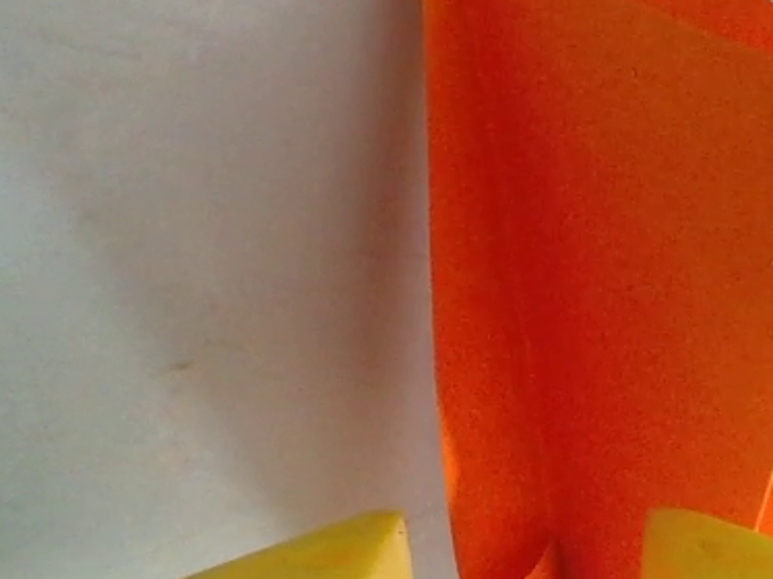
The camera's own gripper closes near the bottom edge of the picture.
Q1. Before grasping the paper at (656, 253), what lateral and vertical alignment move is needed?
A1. 16 mm to the right and 29 mm up

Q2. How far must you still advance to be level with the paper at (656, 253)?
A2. about 19 mm

